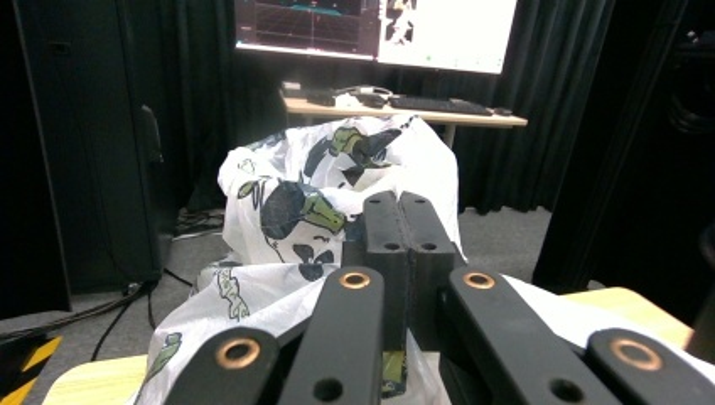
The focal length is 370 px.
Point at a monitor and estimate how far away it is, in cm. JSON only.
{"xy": [437, 34], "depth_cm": 159.9}
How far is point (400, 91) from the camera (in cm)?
189.3
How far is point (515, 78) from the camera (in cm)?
204.3
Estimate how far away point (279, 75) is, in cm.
171.9
